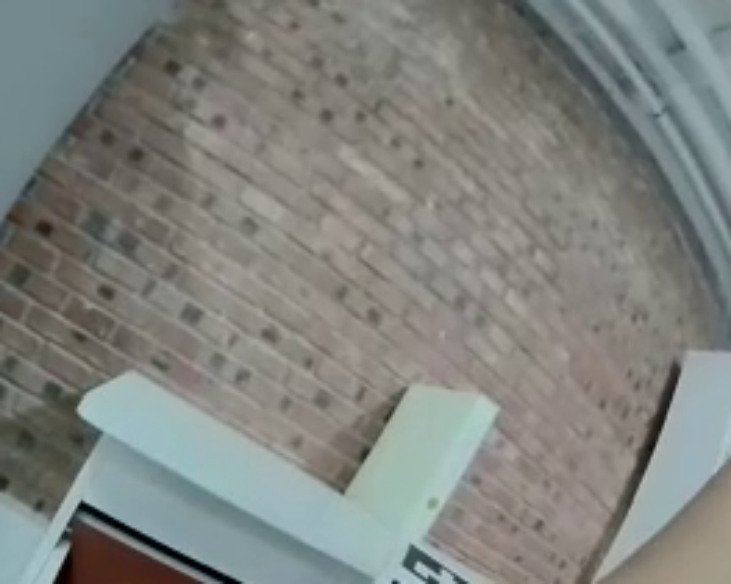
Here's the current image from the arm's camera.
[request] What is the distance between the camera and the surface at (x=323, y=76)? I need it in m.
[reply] Looks like 1.06 metres.
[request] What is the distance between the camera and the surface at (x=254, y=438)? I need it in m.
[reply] Looks like 0.86 metres.
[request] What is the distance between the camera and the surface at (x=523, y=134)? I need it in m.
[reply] Looks like 1.38 metres.
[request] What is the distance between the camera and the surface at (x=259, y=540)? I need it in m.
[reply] Looks like 0.32 metres.
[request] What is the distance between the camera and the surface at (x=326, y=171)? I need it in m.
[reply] Looks like 1.03 metres.
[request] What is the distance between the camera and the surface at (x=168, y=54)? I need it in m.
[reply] Looks like 0.88 metres.
